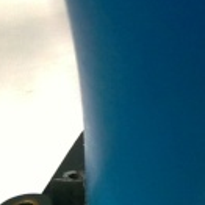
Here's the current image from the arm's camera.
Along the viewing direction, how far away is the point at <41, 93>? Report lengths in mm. 317 millimetres
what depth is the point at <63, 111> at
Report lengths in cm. 29.4 centimetres
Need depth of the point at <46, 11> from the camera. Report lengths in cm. 45.5 centimetres
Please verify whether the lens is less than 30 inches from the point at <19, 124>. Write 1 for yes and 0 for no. 1
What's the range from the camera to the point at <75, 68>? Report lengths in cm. 34.4 centimetres
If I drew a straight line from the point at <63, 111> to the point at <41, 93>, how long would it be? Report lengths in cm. 3.5 centimetres
